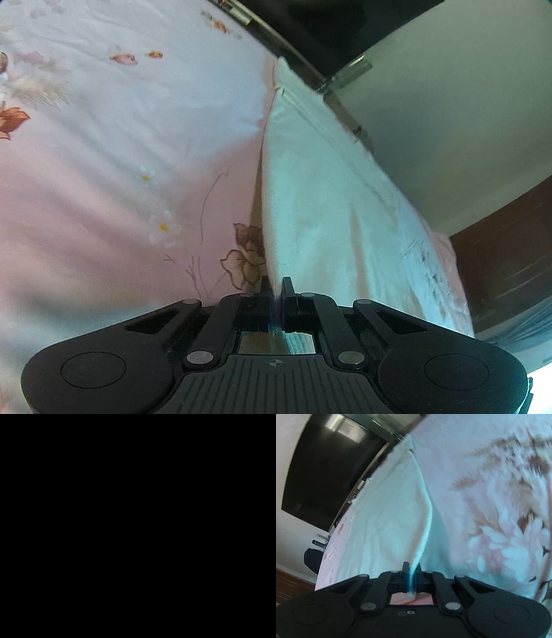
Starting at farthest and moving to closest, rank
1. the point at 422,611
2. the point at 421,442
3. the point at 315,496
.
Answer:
1. the point at 315,496
2. the point at 421,442
3. the point at 422,611

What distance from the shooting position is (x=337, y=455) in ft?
3.001

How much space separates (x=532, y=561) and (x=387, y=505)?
0.977 feet

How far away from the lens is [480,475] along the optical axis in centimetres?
16.2

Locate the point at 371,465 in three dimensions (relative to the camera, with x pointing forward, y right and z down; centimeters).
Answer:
(104.9, -33.8, -48.5)

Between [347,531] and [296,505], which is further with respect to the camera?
[296,505]

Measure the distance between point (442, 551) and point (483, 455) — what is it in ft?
0.476

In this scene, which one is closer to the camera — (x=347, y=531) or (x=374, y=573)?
(x=374, y=573)

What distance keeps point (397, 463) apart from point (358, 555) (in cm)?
30.5

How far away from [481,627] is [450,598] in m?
0.024

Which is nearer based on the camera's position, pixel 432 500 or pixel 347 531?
pixel 432 500

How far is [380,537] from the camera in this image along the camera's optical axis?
0.280 metres

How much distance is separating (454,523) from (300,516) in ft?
5.493

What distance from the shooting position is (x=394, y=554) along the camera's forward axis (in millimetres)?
221

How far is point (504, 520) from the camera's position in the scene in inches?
4.55

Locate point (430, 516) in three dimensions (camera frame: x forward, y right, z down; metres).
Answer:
(0.193, 0.023, -0.013)

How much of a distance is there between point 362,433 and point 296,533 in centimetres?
190.5

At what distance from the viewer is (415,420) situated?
0.960 m

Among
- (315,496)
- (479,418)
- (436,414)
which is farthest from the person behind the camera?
(315,496)

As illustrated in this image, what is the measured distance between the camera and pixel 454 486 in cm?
18.9

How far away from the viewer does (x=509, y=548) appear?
0.102m

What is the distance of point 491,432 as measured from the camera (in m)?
0.173

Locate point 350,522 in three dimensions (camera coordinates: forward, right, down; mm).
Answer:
(549, -256, -15)
